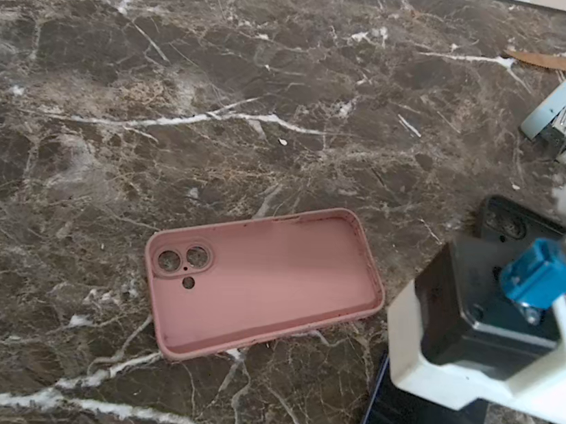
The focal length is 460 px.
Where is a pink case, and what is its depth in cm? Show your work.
Pixel: (285, 278)
Opposite edges: (151, 300), (371, 254)
Size in pixels = sqrt((371 - 151)^2 + (300 - 254)^2) = 225 px
Real size: about 15.1 cm
Distance from the camera = focal length * real size / size in pixels = 460 * 15.1 / 225 = 30.9 cm
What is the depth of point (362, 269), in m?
0.32
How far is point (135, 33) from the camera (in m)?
0.37
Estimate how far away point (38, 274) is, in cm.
26.8
